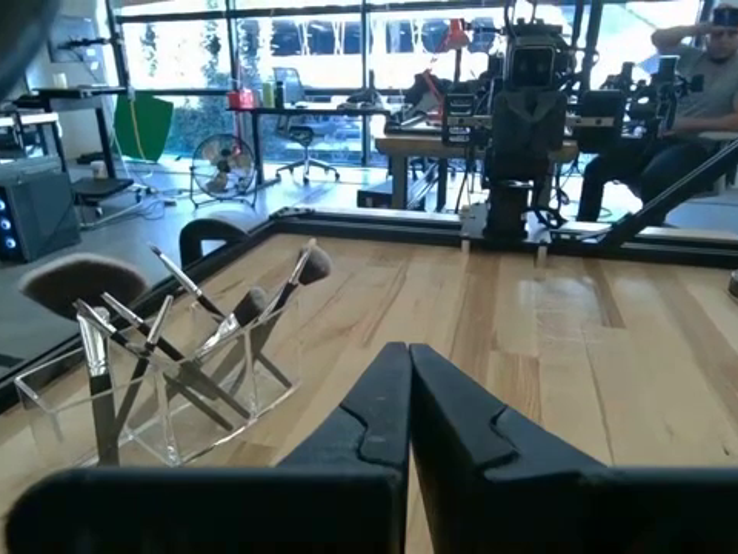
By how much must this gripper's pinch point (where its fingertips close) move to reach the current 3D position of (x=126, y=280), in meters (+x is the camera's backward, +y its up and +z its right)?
(-0.223, 0.018, -0.172)

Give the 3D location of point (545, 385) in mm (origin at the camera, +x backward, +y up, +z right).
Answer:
(-416, -91, 147)

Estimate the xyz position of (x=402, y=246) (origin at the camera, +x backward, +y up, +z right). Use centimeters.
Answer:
(-75.2, 4.5, 5.0)

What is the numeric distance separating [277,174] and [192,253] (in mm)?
3651

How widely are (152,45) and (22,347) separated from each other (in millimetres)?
3060

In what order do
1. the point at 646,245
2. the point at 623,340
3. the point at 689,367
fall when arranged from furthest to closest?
the point at 646,245 → the point at 623,340 → the point at 689,367

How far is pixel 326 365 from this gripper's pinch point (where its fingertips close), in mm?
345

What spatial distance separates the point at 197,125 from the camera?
14.095 ft

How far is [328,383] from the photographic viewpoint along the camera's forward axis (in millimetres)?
420

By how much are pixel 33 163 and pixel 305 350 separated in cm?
358.7

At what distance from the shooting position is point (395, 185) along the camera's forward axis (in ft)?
6.474

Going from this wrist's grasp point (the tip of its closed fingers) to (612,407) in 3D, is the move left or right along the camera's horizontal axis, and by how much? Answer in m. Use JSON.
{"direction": "right", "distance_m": 0.181}

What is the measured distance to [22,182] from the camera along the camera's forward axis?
295.0 cm

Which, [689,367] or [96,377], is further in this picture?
[689,367]

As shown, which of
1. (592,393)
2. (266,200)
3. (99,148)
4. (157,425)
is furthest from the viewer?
(99,148)

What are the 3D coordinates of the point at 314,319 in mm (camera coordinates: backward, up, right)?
(-532, -45, -58)

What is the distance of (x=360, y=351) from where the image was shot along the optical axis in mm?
469

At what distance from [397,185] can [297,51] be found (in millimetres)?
2498

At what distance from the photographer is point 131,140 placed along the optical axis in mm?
4250

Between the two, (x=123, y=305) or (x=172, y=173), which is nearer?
(x=123, y=305)

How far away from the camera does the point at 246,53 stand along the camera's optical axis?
4012mm

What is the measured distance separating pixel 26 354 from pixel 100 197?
1.987m

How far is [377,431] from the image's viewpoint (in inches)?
2.64

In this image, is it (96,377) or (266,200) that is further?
(266,200)

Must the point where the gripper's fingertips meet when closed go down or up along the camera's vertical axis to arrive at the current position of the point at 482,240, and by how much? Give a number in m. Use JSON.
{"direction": "up", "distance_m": 0.073}

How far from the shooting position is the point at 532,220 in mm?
746

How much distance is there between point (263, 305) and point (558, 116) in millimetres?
403
